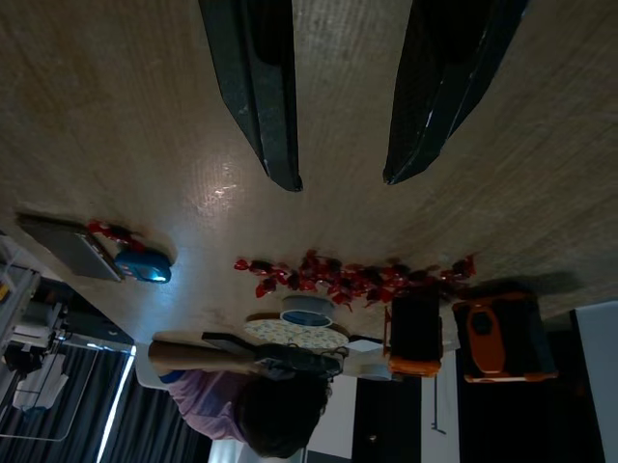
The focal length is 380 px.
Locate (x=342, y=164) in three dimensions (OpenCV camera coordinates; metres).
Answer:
(0.021, -0.050, 0.267)

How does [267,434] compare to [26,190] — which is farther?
[267,434]

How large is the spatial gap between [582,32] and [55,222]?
463 mm

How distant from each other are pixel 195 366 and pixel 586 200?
0.931 meters

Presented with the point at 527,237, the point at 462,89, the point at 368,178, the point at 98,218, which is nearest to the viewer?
the point at 462,89

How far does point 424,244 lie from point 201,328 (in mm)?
583

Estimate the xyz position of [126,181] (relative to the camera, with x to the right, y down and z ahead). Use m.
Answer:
(-0.153, -0.047, 0.322)

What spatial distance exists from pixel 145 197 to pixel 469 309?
34.7 centimetres

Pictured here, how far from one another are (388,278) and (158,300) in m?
0.409

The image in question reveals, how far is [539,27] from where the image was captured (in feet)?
0.549

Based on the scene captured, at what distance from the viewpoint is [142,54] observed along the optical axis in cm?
20.4

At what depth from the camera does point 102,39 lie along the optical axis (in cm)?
19.8

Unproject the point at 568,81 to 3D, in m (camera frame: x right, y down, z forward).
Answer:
(0.123, -0.076, 0.189)

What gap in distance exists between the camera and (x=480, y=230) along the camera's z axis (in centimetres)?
32.4

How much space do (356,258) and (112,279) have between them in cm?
35.0

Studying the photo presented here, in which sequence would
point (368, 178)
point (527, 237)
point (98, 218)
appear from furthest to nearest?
point (98, 218)
point (527, 237)
point (368, 178)

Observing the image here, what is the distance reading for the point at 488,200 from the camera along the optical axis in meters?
0.284

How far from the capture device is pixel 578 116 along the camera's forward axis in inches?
8.17

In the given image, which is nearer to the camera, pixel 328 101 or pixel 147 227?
pixel 328 101

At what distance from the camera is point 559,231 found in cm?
31.1

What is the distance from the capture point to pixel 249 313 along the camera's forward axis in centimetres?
66.0

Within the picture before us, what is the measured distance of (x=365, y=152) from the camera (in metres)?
0.253

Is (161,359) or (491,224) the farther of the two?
(161,359)
